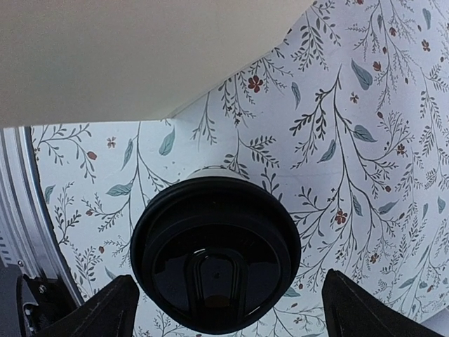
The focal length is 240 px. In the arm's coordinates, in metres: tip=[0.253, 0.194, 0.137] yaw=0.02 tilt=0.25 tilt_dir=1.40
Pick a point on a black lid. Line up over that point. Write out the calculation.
Black lid: at (215, 247)
Spot straight below the gripper: (228, 281)
Gap right in the picture ≈ -0.006 m
Gap up in the picture ≈ 0.019 m
Picture right, in the arm's axes = (cos(yaw), sin(yaw)) = (cos(0.02), sin(0.02)) = (1.000, 0.020)
Picture up, in the arm's axes = (-sin(yaw), cos(yaw)) = (-0.020, 1.000)
Move = gap right * picture right + gap up * picture up = -0.006 * (1.000, 0.020) + 0.019 * (-0.020, 1.000) = (-0.006, 0.019) m
Goal = tip + move = (0.253, 0.194) + (-0.006, 0.019) = (0.247, 0.213) m
Length of the move = sqrt((-0.006)^2 + 0.019^2) = 0.01992 m
Lined up to begin with (within 0.02 m)? 0.01992 < 0.02, so yes
